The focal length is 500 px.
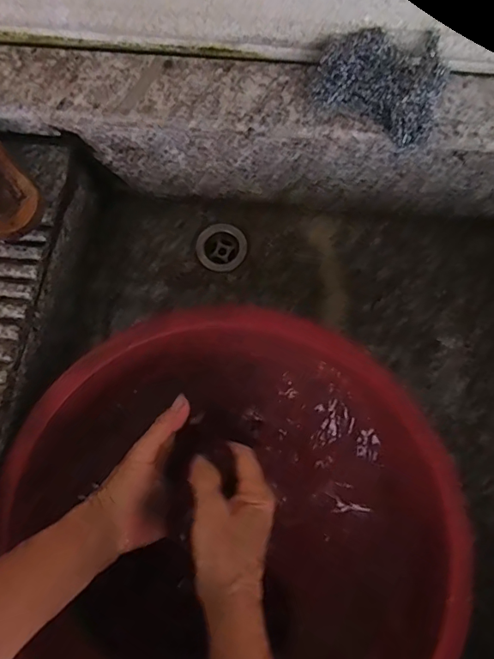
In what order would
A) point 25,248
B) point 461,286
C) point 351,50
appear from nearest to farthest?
point 351,50 < point 25,248 < point 461,286

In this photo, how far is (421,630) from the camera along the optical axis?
395 mm

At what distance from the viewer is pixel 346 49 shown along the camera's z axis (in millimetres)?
355

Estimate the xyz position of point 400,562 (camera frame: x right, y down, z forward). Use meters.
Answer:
(0.138, 0.210, 0.449)

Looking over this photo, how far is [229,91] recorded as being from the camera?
1.270ft

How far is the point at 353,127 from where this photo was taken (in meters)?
0.379

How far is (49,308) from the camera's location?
18.95 inches

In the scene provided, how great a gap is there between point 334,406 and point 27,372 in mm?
285

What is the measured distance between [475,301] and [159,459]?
38.9cm

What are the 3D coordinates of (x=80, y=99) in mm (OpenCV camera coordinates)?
(-130, -179, 388)

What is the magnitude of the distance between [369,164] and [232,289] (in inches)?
7.75

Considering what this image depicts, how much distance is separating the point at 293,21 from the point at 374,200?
0.243 m

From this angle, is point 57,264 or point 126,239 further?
point 126,239

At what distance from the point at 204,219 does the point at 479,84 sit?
0.316 metres

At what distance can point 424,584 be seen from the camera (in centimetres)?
41.1

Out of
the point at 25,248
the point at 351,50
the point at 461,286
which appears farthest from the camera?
the point at 461,286

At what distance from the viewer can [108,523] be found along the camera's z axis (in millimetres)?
378

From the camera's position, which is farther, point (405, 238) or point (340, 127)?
point (405, 238)

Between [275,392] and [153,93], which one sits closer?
[153,93]

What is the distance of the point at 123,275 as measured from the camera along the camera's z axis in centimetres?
57.5

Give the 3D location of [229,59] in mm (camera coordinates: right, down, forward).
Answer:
(-14, -214, 395)

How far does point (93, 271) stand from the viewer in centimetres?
57.1

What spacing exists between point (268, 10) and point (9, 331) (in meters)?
0.325
